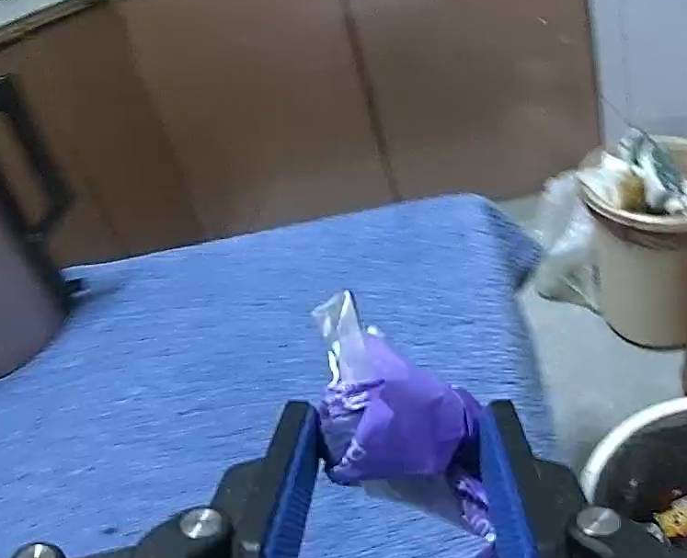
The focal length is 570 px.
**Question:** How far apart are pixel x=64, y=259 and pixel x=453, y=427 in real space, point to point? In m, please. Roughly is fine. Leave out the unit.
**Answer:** 0.84

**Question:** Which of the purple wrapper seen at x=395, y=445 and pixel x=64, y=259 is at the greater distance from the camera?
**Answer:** pixel x=64, y=259

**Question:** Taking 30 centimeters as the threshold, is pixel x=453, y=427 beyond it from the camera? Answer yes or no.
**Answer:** No.

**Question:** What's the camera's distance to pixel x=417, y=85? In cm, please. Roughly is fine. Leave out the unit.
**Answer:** 104

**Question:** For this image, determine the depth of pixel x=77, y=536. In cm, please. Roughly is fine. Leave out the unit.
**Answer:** 30

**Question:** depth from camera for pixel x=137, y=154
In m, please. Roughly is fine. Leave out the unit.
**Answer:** 1.04

